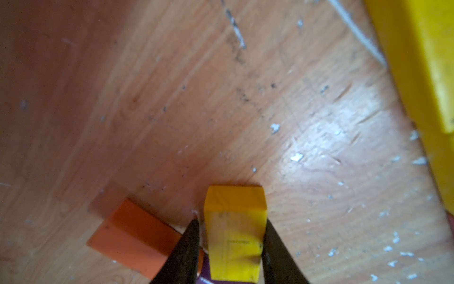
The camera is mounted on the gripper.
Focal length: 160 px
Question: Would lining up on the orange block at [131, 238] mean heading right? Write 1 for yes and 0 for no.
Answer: 0

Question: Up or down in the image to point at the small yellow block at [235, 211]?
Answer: Move the hand up.

